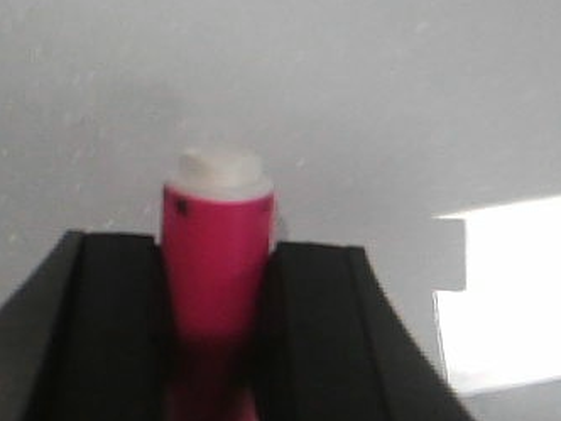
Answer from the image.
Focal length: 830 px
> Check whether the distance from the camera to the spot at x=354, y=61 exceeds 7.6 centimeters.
yes
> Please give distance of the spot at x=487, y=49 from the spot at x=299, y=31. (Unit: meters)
That's roughly 0.03 meters.
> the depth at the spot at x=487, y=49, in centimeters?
The depth is 15 centimeters.
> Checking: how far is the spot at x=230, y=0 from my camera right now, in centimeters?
Roughly 15 centimeters.
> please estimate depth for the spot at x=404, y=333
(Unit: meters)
The depth is 0.10 meters.
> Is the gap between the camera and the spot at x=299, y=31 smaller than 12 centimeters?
no
